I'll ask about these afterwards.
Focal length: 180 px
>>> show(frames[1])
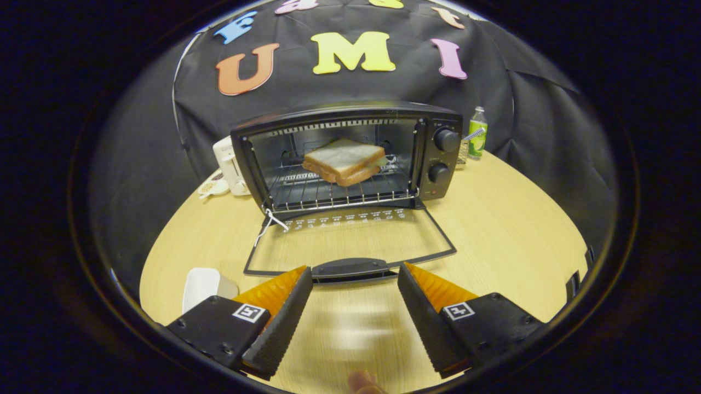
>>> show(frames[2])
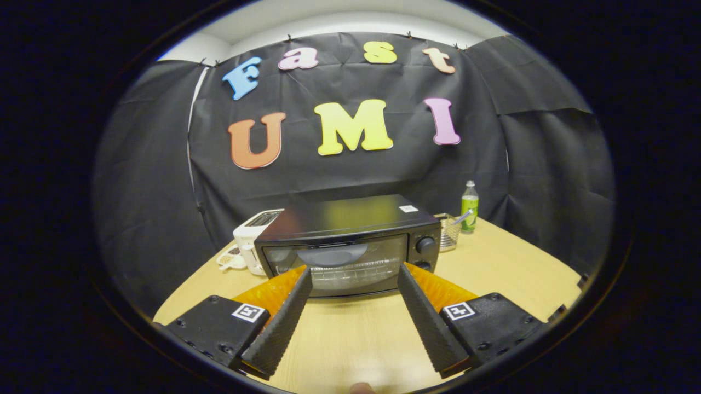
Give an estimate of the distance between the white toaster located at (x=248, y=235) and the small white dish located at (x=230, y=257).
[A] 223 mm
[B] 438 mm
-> [A]
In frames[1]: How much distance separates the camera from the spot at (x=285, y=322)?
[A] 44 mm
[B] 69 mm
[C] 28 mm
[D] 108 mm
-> [B]
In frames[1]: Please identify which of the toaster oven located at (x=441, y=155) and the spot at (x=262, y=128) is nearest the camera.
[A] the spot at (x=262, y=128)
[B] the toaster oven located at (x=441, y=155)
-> [A]
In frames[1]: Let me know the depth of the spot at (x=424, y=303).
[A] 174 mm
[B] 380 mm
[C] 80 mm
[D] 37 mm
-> [C]
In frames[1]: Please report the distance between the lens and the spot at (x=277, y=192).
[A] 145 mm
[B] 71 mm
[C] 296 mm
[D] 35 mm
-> [C]
